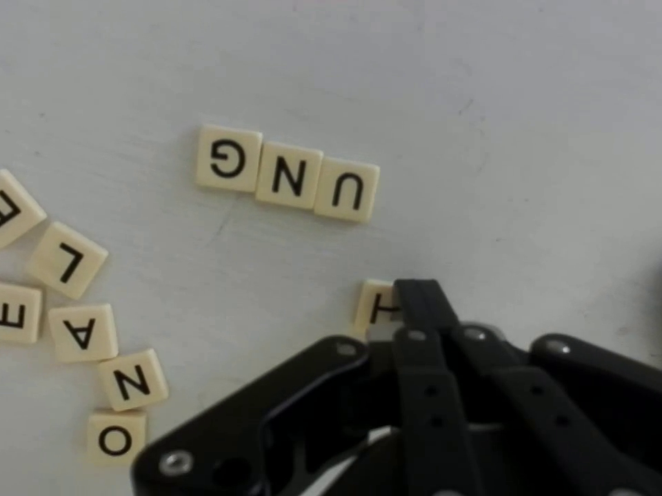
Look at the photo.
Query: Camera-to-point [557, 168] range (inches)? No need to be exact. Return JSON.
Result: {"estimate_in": 7}
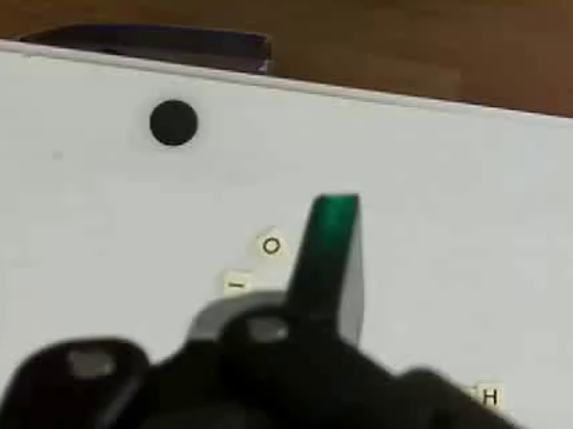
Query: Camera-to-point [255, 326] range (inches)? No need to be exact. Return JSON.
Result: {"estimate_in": 5}
